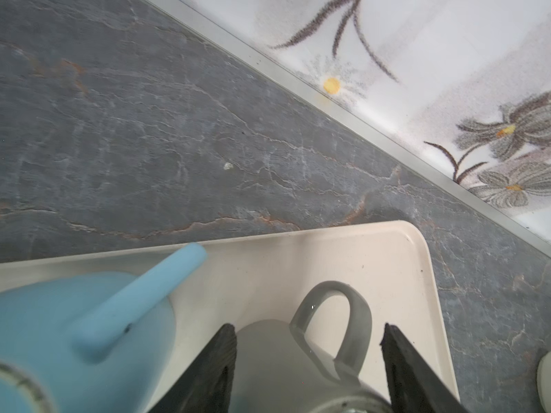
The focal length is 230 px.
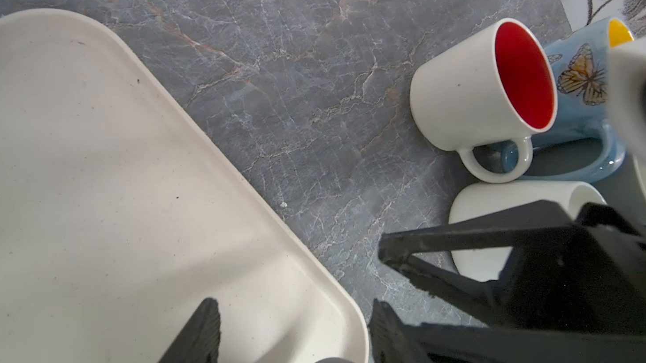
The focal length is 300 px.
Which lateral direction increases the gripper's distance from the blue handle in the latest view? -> left
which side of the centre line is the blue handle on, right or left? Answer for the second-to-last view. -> left
